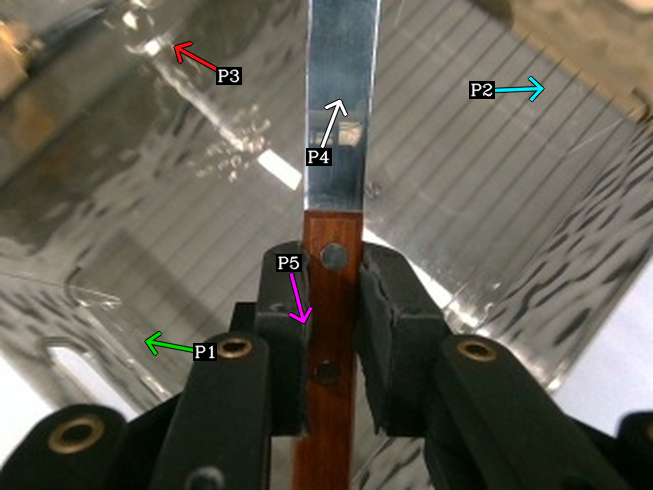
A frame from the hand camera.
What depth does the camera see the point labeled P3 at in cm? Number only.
14.8

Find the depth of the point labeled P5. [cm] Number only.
7.3

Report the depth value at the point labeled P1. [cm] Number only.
18.6

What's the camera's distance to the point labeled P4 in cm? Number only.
8.7

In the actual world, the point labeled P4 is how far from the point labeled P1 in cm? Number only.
14.6

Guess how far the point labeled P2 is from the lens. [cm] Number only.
22.7

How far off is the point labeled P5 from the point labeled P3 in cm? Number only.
12.0

